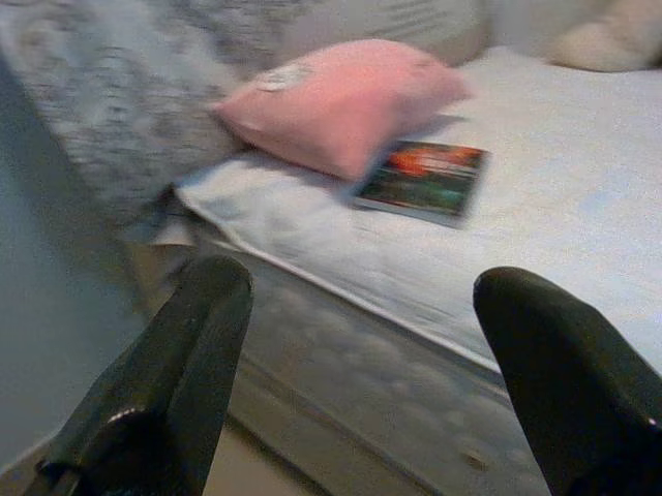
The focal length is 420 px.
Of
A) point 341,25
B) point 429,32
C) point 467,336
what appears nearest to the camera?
point 467,336

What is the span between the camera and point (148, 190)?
59.4 cm

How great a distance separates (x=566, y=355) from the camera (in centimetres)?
7.0

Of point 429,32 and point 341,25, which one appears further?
point 429,32

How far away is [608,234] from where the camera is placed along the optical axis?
1.573ft

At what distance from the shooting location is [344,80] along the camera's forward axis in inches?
22.97

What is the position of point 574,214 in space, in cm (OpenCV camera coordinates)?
(29.4, -4.3, 51.6)

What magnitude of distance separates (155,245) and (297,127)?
0.947 ft

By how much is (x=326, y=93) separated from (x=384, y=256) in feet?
0.786

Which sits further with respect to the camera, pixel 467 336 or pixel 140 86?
pixel 140 86

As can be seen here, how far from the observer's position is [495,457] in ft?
1.494

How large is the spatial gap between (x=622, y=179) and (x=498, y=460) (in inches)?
16.47

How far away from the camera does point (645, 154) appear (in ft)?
2.147

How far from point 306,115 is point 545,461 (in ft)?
1.748

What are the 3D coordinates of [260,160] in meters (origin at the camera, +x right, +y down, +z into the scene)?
(-0.116, -0.137, 0.652)

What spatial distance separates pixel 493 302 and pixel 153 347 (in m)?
0.071

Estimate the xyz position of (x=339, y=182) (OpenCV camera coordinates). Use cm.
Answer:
(0.6, -9.3, 58.9)

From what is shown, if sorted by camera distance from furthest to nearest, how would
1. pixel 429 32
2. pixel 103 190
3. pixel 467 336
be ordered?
1. pixel 429 32
2. pixel 103 190
3. pixel 467 336

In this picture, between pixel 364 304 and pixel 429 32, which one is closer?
pixel 364 304

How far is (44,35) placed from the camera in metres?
0.492

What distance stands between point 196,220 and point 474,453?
1.594 feet

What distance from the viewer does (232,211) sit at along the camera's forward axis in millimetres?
605

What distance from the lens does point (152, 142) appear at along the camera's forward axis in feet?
1.920
